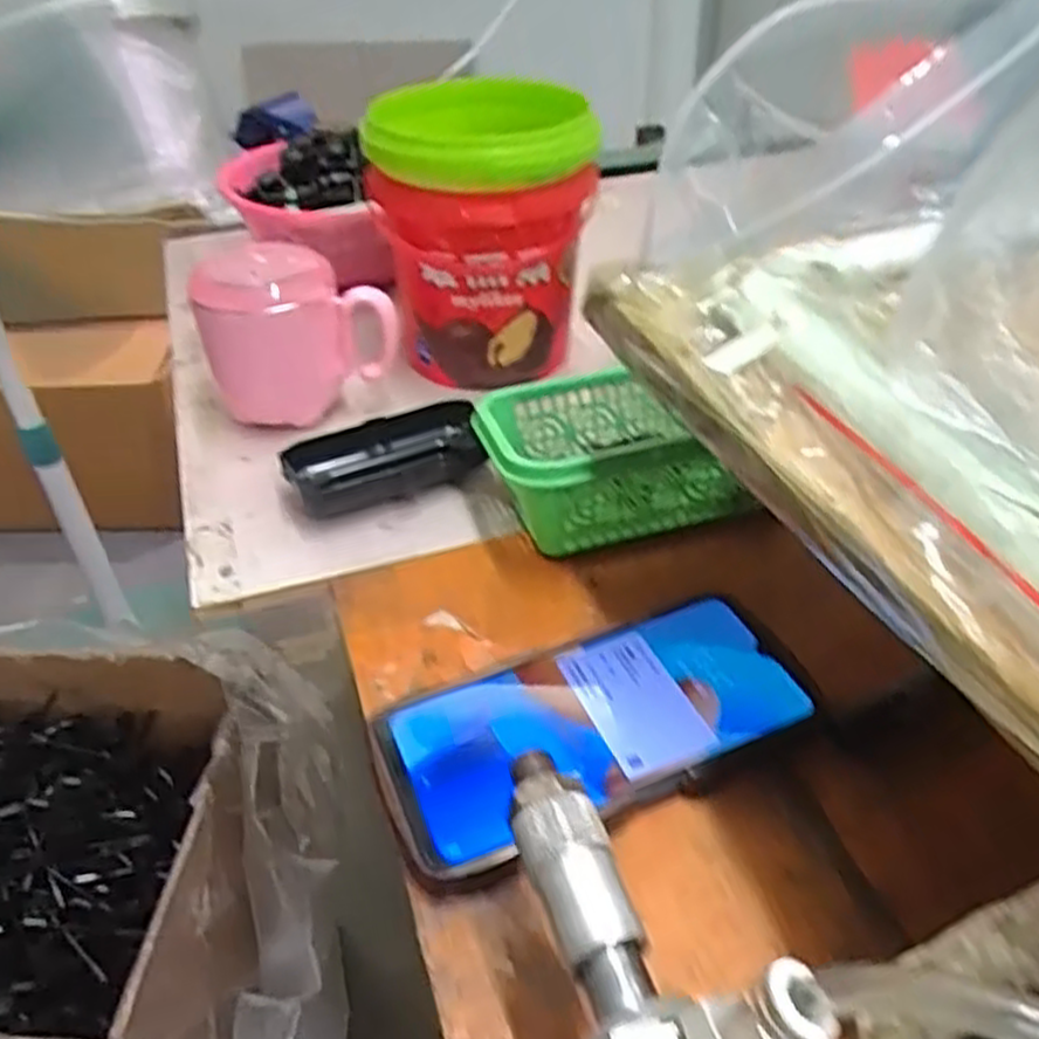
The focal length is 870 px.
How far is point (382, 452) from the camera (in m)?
0.463
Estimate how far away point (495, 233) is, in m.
0.483
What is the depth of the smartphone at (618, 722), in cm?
33.5
